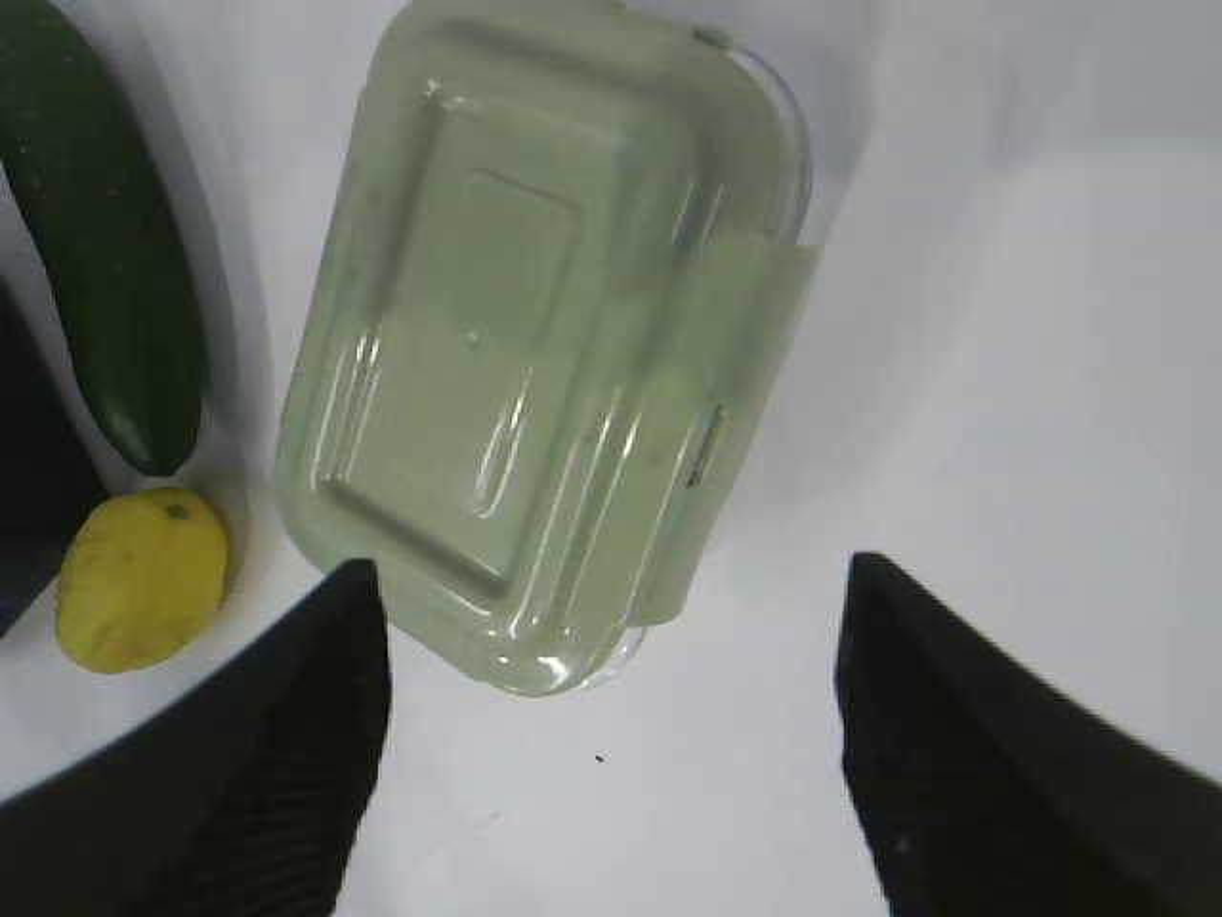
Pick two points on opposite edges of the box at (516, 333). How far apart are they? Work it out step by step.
Actual size: about 10.5 cm
Endpoints: (317, 277), (765, 404)
Apparent size = sqrt((765 - 317)^2 + (404 - 277)^2) = 466 px
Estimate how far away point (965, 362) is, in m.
0.203
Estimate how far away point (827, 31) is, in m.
0.210
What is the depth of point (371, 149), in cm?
20.1
